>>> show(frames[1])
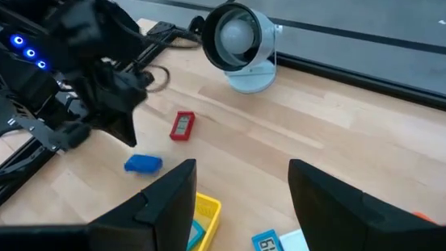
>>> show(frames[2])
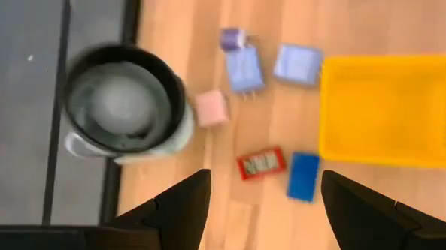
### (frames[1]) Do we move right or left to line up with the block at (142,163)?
Left

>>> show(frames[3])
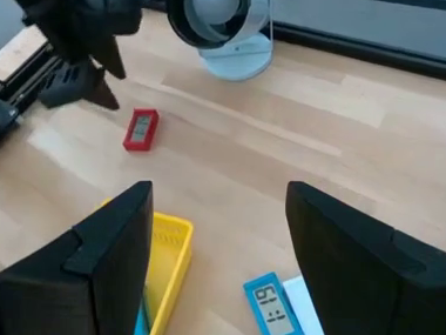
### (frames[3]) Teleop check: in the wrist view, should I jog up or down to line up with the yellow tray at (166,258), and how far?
226 mm down

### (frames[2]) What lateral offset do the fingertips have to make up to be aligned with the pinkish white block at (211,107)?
55 mm to the left

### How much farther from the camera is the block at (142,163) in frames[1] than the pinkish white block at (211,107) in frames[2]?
136 mm

